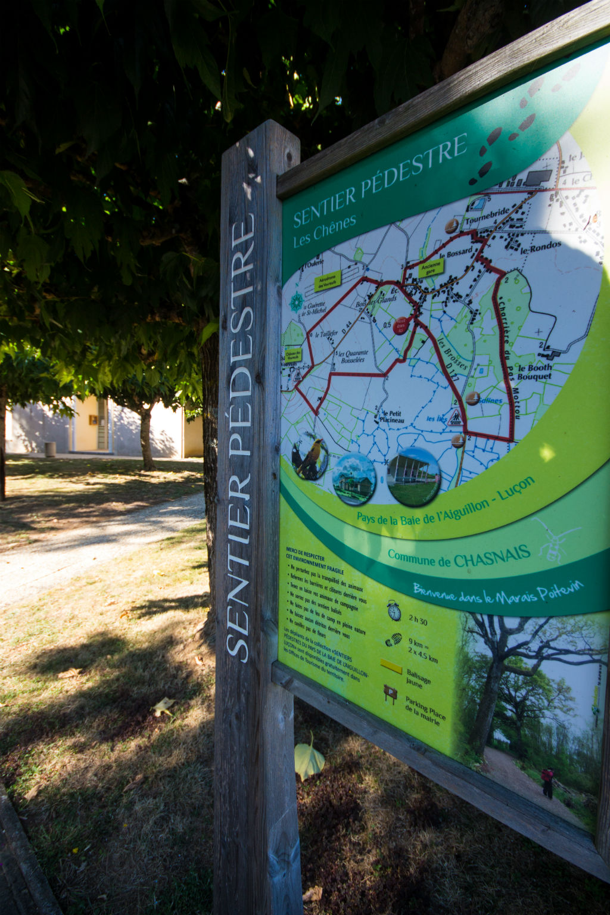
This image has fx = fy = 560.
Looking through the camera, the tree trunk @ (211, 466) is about 2.87 m away.
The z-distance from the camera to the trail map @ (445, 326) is 0.91 m.
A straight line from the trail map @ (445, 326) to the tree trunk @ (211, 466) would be 2.11 m long.
